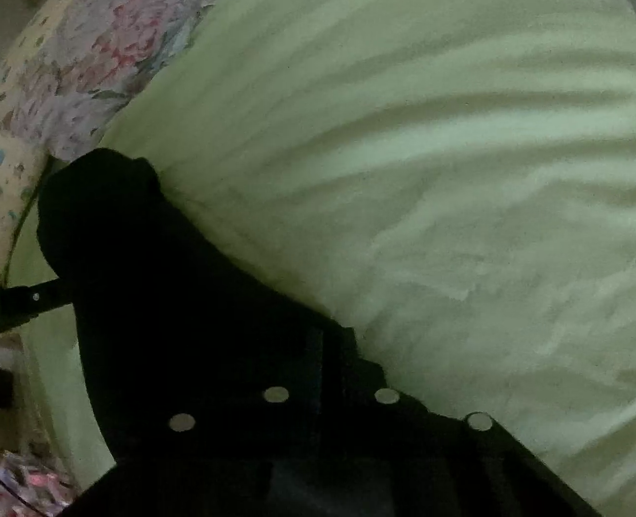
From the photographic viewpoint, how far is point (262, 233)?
0.651 ft

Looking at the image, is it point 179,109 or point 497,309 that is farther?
point 179,109

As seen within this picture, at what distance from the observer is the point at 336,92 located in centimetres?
21.4

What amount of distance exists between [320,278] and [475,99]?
0.521 ft

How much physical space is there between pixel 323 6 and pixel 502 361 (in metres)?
0.358

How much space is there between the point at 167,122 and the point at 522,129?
364mm

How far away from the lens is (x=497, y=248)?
0.141 metres

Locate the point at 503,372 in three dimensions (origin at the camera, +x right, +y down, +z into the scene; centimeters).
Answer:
(9.4, 5.8, 12.5)

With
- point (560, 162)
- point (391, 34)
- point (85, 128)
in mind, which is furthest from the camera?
point (85, 128)

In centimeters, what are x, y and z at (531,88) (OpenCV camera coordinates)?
(14.9, -12.0, 14.8)

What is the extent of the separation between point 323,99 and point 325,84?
0.059 feet

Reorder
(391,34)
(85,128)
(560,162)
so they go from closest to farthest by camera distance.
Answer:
1. (560,162)
2. (391,34)
3. (85,128)

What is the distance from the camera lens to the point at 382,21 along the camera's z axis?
209 millimetres

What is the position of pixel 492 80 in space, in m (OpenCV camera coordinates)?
(0.123, -0.127, 0.162)

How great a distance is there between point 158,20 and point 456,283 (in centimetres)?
45.8

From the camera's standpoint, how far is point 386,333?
0.151 m

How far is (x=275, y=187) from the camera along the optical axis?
0.685ft

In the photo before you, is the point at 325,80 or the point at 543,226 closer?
the point at 543,226

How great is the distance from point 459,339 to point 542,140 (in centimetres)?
13.4

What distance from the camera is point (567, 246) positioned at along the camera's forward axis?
4.91 inches

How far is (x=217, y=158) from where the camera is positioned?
0.246 metres

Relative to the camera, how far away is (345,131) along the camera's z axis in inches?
7.88
